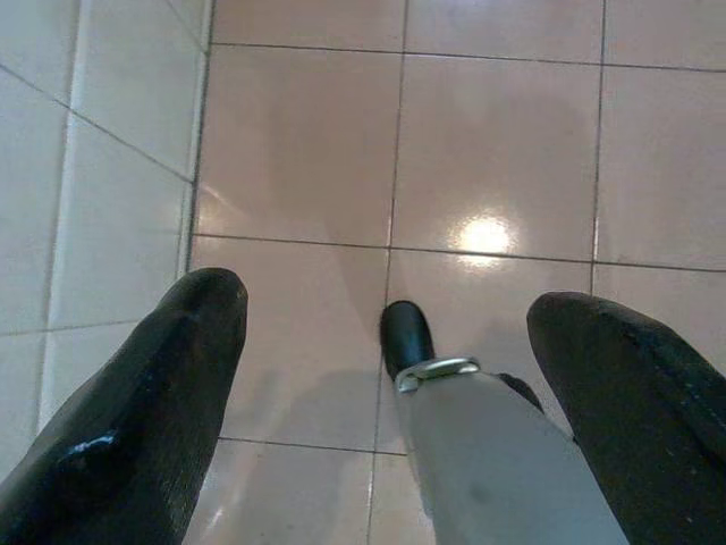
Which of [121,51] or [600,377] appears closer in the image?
[600,377]

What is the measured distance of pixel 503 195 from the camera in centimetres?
64.9

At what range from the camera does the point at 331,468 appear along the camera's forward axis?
645mm

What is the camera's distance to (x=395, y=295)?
0.65m

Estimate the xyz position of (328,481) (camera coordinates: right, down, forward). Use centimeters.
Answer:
(-5.4, 29.3, 64.4)

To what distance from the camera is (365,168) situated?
0.65 m

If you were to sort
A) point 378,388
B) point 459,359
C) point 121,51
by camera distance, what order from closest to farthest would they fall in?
point 459,359 < point 121,51 < point 378,388

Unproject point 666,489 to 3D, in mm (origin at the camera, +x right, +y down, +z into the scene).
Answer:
(40, 29, 62)

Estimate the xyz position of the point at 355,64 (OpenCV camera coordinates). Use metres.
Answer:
(-0.016, -0.294, 0.658)

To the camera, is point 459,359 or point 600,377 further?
point 459,359

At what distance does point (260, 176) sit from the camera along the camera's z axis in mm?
655

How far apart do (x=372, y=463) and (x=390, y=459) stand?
26 mm

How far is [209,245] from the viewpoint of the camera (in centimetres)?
65.0

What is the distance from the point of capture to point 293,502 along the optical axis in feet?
2.11

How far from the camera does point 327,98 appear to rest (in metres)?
0.66

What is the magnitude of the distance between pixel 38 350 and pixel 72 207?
0.409 feet

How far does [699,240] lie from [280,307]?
59.3 centimetres

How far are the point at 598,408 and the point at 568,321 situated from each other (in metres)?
0.02

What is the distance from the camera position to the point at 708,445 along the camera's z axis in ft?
0.20

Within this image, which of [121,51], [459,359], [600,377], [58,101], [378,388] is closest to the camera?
[600,377]

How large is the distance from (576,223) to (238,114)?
500 mm

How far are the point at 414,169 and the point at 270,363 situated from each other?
33.6 centimetres

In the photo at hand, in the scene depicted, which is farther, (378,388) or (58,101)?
(378,388)
